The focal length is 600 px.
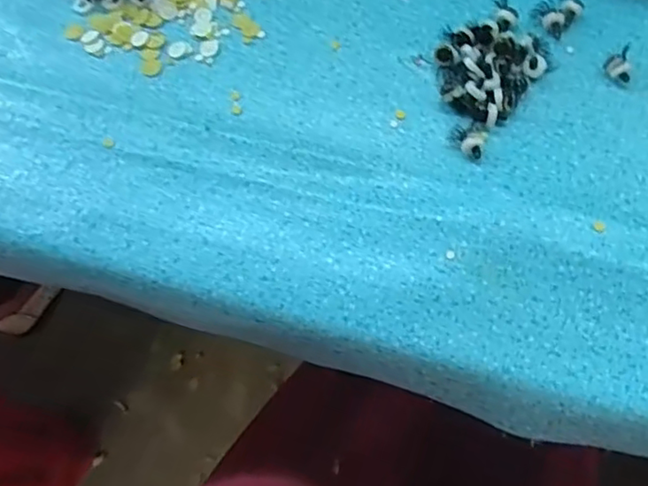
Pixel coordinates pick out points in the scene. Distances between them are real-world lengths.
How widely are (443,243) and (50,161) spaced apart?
0.220 m

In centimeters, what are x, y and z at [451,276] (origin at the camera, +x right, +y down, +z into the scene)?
(6.4, 1.6, 28.7)

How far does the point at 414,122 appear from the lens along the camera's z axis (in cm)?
32.7

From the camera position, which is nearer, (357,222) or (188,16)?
(357,222)

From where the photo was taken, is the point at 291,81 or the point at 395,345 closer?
the point at 395,345

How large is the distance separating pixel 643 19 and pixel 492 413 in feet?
0.799

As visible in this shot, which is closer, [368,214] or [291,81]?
[368,214]

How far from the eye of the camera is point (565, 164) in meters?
0.299

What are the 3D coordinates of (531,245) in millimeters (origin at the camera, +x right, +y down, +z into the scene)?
(103, 1, 283)

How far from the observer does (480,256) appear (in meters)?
0.287

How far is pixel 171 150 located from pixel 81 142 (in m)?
0.052

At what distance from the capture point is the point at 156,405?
1.080m

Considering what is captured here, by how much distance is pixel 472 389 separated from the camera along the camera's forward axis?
11.15 inches

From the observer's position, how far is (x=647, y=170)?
0.291m

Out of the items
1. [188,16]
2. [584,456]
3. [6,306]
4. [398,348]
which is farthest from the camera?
[6,306]

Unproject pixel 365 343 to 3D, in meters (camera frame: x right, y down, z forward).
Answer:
(0.022, 0.048, 0.289)

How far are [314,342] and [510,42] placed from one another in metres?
0.197

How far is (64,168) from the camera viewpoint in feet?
1.153

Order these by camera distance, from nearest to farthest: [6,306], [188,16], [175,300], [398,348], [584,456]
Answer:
[398,348] → [175,300] → [188,16] → [584,456] → [6,306]

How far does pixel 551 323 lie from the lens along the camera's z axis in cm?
27.3

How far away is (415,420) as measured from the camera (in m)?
0.428

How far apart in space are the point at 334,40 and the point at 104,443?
2.954ft

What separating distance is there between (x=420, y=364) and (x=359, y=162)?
0.112 m
